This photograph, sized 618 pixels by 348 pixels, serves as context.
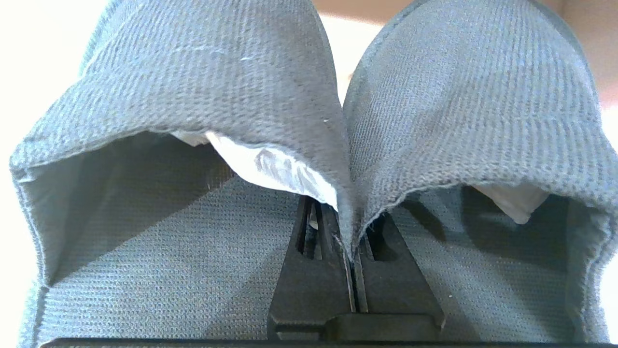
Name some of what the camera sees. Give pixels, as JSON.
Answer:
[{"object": "blue-grey fabric slippers", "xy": [207, 77]}]

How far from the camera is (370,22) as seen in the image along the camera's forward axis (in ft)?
1.24

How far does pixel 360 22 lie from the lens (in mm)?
381

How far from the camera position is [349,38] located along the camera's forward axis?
38.0cm
